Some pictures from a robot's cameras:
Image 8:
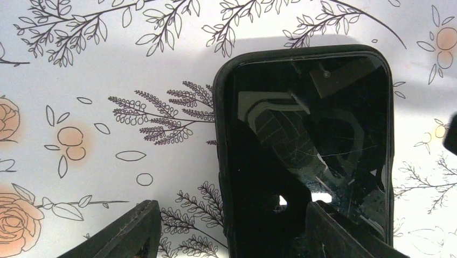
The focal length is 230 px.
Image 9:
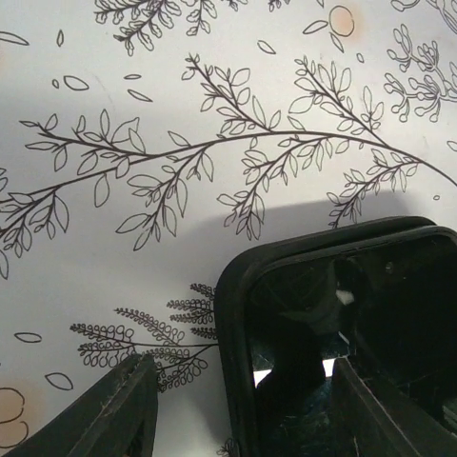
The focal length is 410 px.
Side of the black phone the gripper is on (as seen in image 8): left
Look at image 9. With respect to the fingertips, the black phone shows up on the right side of the frame.
